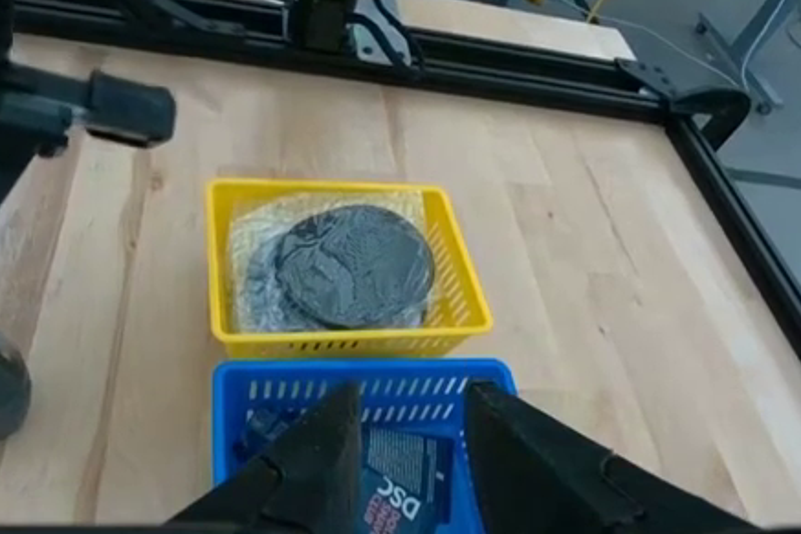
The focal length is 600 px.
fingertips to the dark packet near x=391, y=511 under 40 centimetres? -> Yep
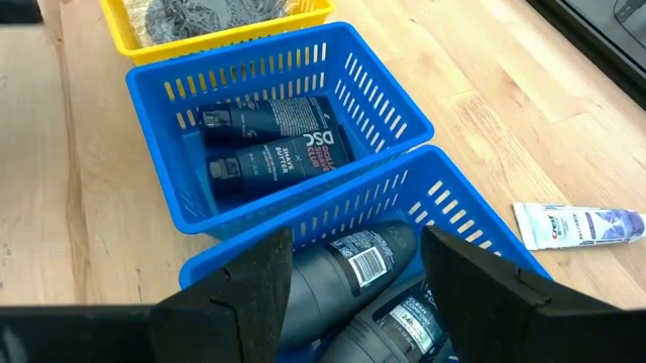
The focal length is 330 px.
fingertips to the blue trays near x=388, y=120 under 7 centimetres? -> Nope
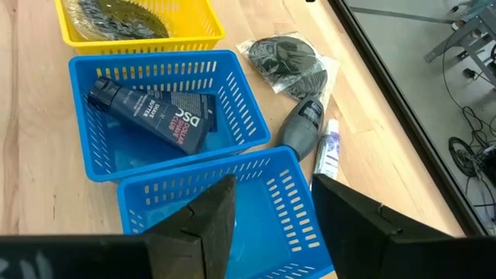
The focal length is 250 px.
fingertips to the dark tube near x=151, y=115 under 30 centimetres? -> Yep
